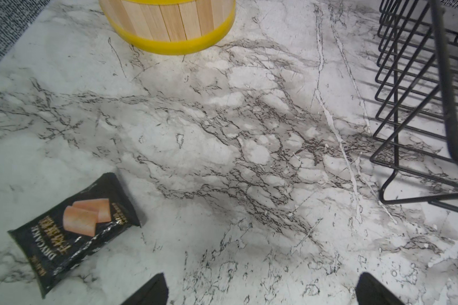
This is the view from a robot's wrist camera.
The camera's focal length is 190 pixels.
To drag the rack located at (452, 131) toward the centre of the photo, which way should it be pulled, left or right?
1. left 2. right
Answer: 1
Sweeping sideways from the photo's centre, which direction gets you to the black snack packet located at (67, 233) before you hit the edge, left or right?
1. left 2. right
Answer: 1
